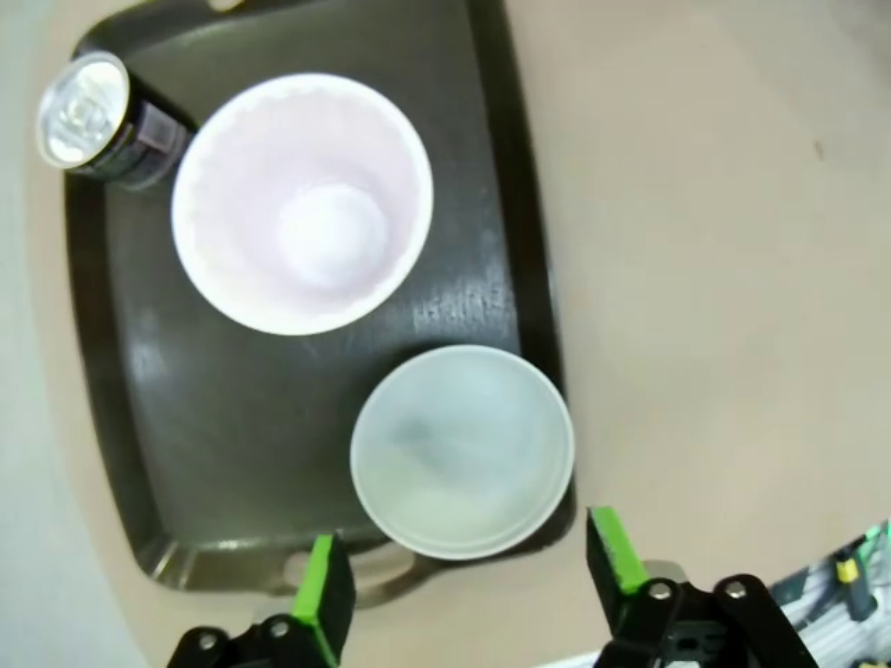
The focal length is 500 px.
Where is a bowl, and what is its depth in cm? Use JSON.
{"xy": [464, 451], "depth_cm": 30.1}
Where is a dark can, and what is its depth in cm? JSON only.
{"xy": [105, 117], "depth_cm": 15.4}
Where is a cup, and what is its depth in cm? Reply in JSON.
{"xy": [302, 202], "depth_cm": 27.5}
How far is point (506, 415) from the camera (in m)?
0.29
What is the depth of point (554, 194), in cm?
29.9
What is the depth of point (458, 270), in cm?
29.8
